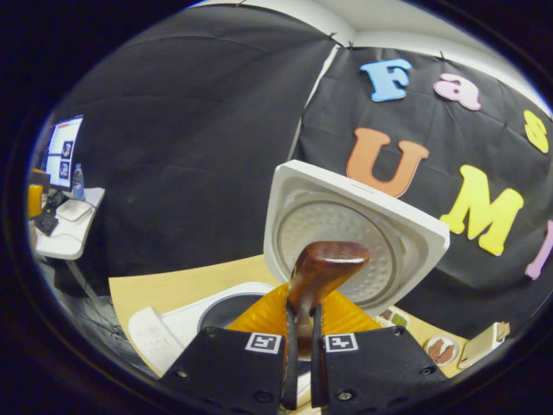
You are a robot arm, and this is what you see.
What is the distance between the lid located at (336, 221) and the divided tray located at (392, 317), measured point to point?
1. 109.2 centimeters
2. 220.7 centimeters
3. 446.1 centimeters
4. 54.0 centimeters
4
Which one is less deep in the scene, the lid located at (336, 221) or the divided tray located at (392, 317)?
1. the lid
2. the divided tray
1
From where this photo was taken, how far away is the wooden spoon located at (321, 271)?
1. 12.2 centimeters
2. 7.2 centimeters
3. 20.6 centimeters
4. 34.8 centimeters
2
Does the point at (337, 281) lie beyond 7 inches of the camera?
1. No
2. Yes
1
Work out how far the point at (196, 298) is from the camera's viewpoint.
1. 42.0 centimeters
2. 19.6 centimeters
1
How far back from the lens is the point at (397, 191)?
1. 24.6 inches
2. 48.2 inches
1
